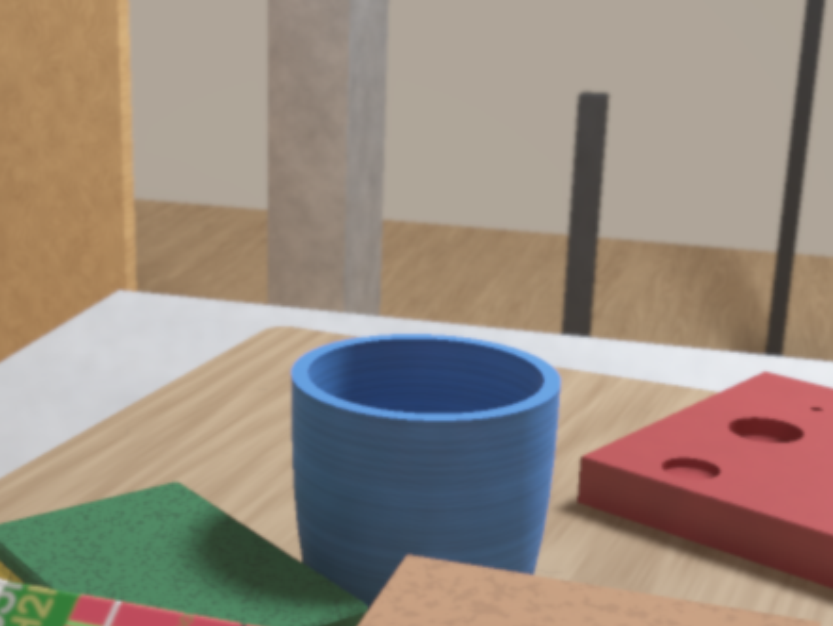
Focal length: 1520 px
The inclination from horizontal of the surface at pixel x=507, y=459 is 89°.
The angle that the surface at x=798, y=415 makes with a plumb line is 88°.
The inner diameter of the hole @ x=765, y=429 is 2.6 centimeters.
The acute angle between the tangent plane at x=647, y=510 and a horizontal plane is 90°.
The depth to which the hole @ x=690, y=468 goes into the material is 0.4 centimeters.
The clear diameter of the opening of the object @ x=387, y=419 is 6.3 centimeters.
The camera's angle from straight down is 74°.
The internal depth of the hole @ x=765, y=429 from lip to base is 0.7 centimeters.
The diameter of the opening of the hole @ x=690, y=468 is 2.0 centimeters.
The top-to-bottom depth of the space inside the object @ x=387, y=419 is 7.1 centimeters.
